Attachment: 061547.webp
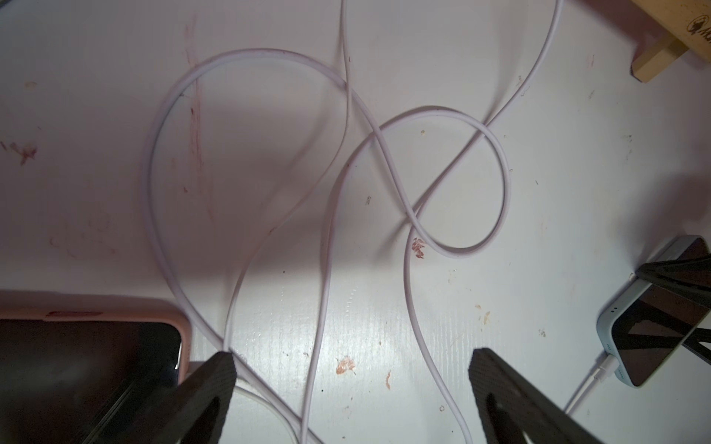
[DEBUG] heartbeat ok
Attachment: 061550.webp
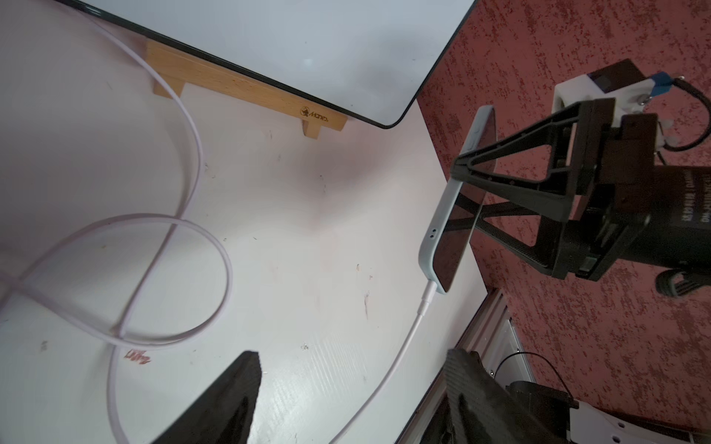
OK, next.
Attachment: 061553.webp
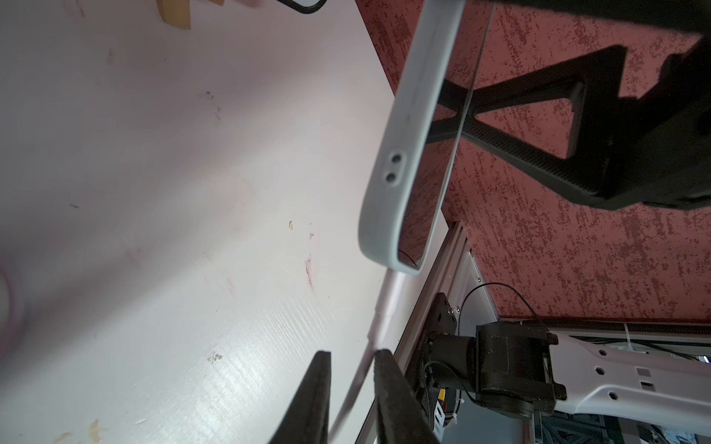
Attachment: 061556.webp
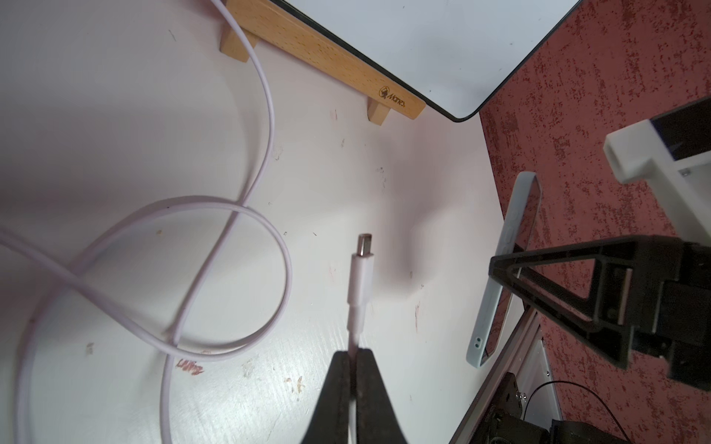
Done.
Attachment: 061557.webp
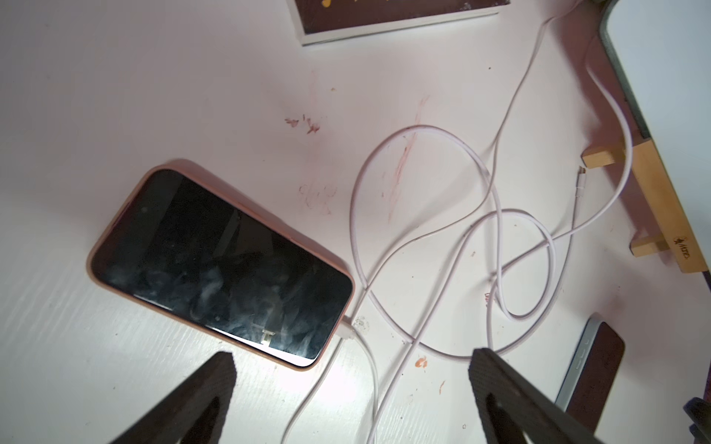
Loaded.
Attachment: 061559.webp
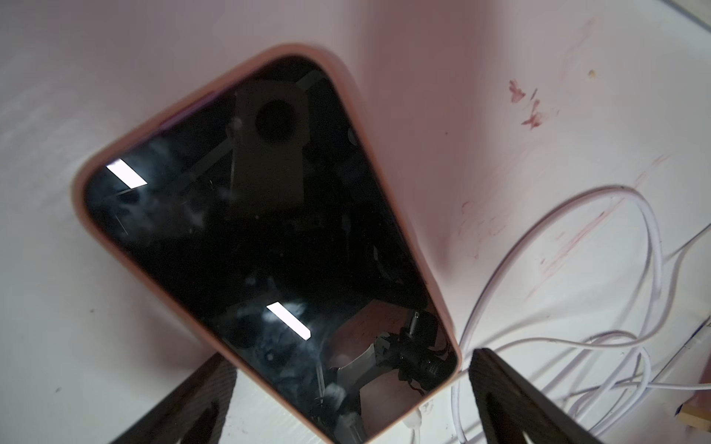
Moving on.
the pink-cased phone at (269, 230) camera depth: 8.2 cm
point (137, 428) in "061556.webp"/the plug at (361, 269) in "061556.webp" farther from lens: Point (137, 428) in "061556.webp"
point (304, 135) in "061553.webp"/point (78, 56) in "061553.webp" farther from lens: Point (304, 135) in "061553.webp"
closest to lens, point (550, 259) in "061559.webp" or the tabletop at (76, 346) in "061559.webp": The tabletop at (76, 346) in "061559.webp"
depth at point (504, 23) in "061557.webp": 25.3 cm
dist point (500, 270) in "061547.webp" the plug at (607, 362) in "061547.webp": 14.1 cm
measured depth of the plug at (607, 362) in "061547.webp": 22.4 cm
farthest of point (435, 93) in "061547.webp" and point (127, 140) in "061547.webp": Point (435, 93) in "061547.webp"
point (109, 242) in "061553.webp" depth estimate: 14.7 cm
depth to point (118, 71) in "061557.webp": 14.5 cm
